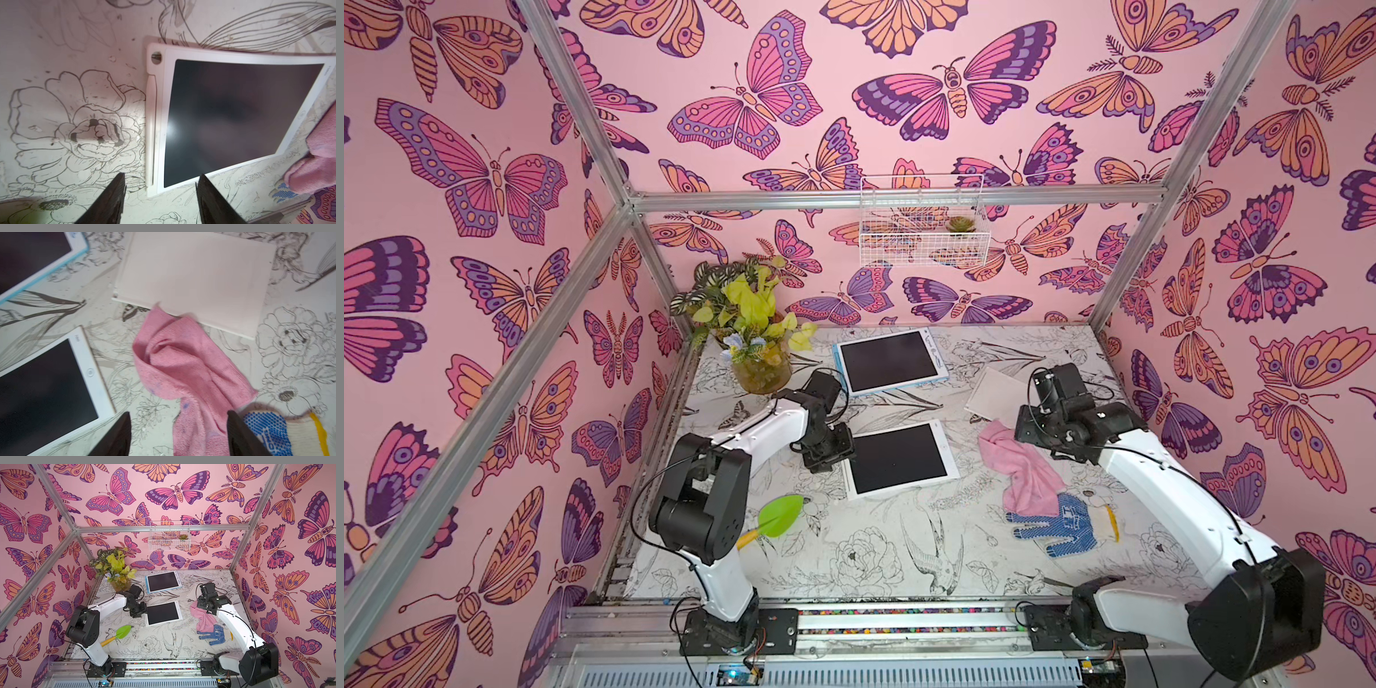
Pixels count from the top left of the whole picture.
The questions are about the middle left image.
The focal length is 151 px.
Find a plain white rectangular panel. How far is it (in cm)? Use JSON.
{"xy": [191, 272], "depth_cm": 26.4}
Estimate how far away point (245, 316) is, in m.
0.250
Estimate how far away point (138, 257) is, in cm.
27.4
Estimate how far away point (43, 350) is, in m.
0.272
